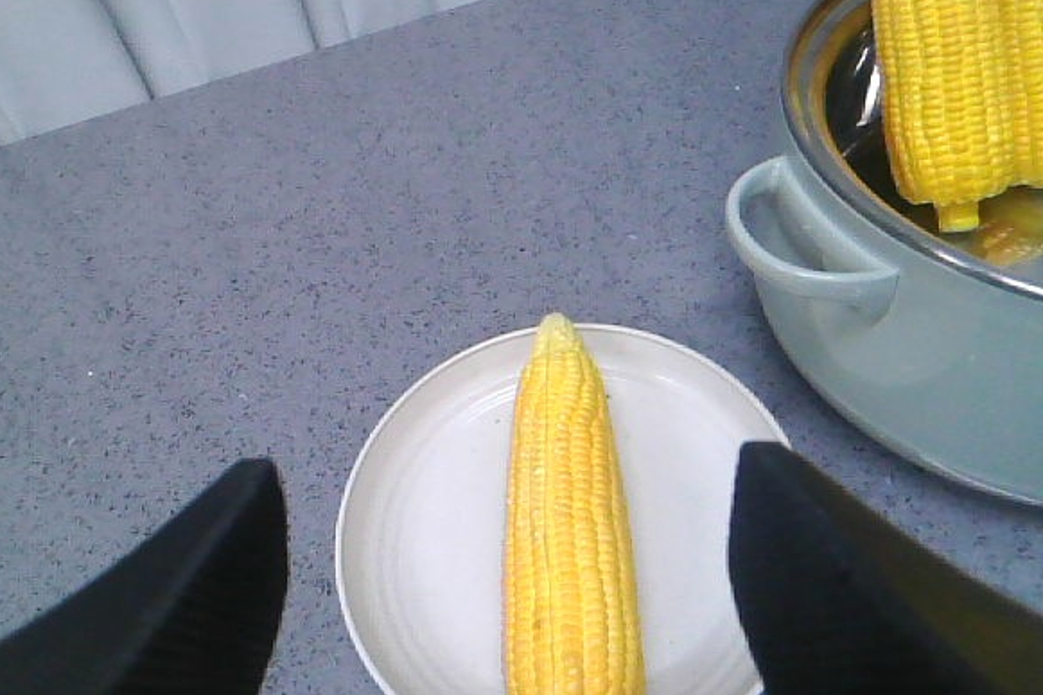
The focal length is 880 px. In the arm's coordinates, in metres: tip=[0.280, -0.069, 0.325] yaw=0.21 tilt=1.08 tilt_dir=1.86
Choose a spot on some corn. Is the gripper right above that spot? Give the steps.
Corn: at (575, 672)
Where the gripper would land: below the picture
Offset right in the picture ~ -0.004 m
Offset up in the picture ~ 0.039 m
Picture right, in the arm's axes = (cos(yaw), sin(yaw)) = (cos(0.21), sin(0.21)) = (0.978, 0.208)
Picture up, in the arm's axes = (-sin(yaw), cos(yaw)) = (-0.208, 0.978)
Move = offset right * picture right + offset up * picture up = -0.004 * (0.978, 0.208) + 0.039 * (-0.208, 0.978) = (-0.012, 0.037) m
Target = tip + move = (0.280, -0.069) + (-0.012, 0.037) = (0.268, -0.032) m
Distance to move = sqrt((-0.012)**2 + 0.037**2) = 0.039 m
Lined up (within 0.02 m)? 0.039 >= 0.02, so no
